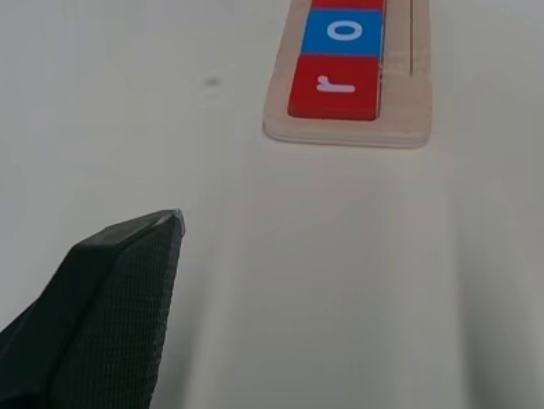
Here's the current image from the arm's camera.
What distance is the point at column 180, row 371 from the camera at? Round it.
roughly 15 cm
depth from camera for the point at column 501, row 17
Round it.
roughly 23 cm
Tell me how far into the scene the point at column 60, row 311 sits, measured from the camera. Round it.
roughly 7 cm
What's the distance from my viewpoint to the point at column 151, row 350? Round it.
roughly 9 cm
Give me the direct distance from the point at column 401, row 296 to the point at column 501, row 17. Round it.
roughly 14 cm
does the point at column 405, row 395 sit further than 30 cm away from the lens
no
